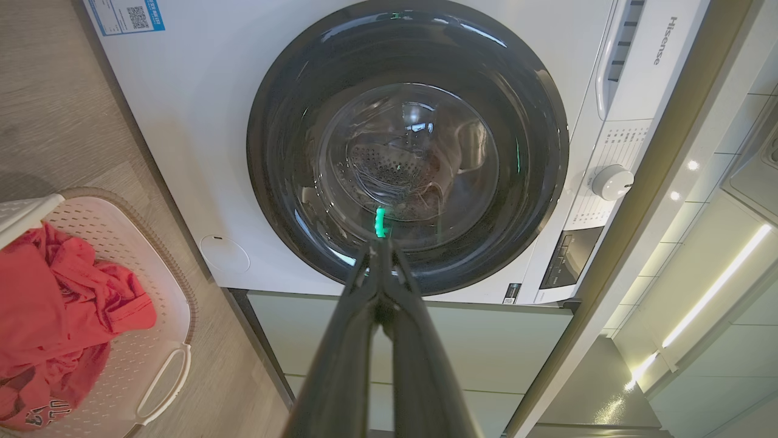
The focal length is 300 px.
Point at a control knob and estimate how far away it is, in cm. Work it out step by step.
Pixel: (612, 181)
Edge pixels: (602, 198), (622, 166)
Span in pixels = √((622 - 602)² + (198 - 166)²) = 38 px
Physical span ≈ 5.1 cm
Depth = focal length · physical span / span in pixels = 300 · 5.1 / 38 = 40.3 cm
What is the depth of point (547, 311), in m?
0.641
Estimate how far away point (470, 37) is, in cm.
32.8
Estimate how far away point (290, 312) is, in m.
0.752
